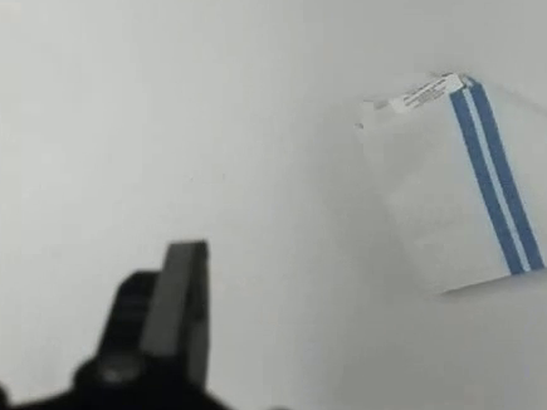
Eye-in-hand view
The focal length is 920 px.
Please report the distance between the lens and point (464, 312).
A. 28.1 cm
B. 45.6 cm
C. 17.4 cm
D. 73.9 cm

D. 73.9 cm

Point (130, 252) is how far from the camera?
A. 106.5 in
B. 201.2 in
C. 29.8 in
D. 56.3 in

C. 29.8 in

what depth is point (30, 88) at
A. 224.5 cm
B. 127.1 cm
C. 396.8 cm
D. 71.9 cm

D. 71.9 cm

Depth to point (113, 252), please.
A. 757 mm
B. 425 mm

A. 757 mm

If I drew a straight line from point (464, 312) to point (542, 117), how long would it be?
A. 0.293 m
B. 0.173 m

B. 0.173 m

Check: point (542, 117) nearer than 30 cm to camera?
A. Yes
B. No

B. No

